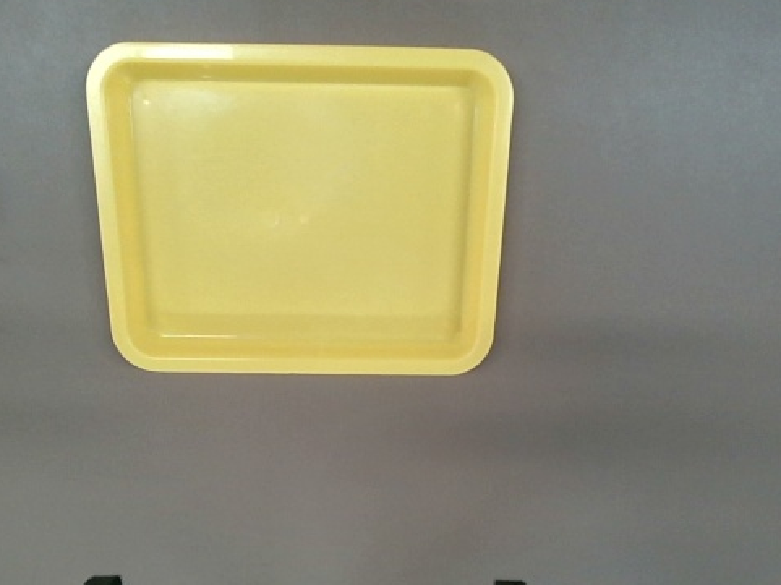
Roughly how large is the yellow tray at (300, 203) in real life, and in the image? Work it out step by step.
Physical span ≈ 33.6 cm
Opposite edges: (97, 206), (504, 212)
Span in pixels = √((504 − 97)² + (212 − 206)²) = 407 px
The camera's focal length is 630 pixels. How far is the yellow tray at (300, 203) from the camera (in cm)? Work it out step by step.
Distance from the camera = focal length × physical span ÷ span in pixels = 630 × 33.6 ÷ 407 = 52.0 cm
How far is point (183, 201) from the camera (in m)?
0.54
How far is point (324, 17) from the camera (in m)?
0.49
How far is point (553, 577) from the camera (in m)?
0.66
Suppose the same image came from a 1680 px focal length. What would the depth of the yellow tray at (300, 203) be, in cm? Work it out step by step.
Distance from the camera = focal length × physical span ÷ span in pixels = 1680 × 33.6 ÷ 407 = 138.7 cm
